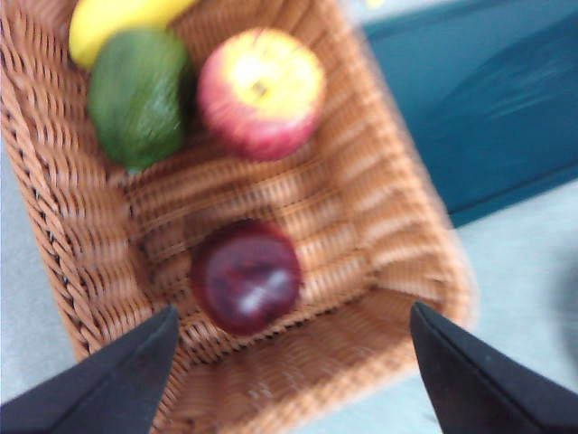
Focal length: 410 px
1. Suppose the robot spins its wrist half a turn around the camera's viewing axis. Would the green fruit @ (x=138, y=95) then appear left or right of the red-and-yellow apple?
right
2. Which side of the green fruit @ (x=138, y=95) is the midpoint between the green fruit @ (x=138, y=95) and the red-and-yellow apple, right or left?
right
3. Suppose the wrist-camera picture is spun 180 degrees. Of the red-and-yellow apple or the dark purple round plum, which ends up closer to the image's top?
the dark purple round plum
